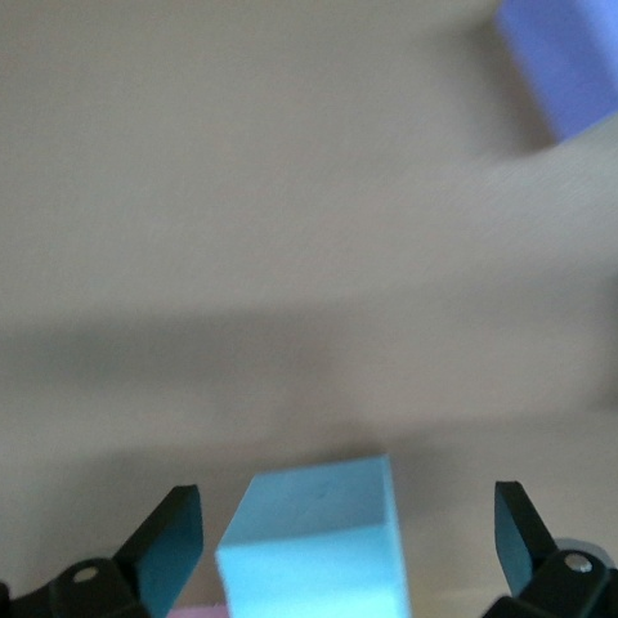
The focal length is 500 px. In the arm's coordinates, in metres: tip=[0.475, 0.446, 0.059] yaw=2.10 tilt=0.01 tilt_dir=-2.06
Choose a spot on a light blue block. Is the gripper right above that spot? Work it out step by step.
Light blue block: at (314, 541)
Going straight down, the gripper lands at: (357, 430)
Offset right in the picture: about -0.010 m
Offset up in the picture: about -0.013 m
Picture right, in the arm's axes = (cos(yaw), sin(yaw)) = (cos(2.10), sin(2.10)) = (-0.505, 0.863)
Picture up, in the arm's axes = (-sin(yaw), cos(yaw)) = (-0.863, -0.505)
Move = offset right * picture right + offset up * picture up = -0.010 * (-0.505, 0.863) + (-0.013) * (-0.863, -0.505) = (0.016, -0.002) m
New position = tip + move = (0.475, 0.446) + (0.016, -0.002) = (0.491, 0.444) m
Length of the move = sqrt(0.016^2 + (-0.002)^2) = 0.016 m
Lined up (within 0.02 m)? 0.016 < 0.02, so yes
